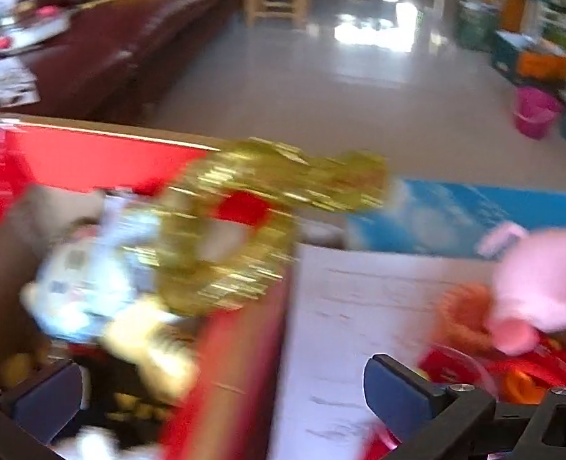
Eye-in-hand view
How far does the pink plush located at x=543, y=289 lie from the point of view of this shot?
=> roughly 34 cm
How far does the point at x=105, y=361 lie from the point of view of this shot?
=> roughly 38 cm
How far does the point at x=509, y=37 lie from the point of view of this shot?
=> roughly 216 cm
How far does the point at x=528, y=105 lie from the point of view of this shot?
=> roughly 168 cm
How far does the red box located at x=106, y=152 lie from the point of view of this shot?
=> roughly 34 cm
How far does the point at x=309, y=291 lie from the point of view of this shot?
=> roughly 51 cm
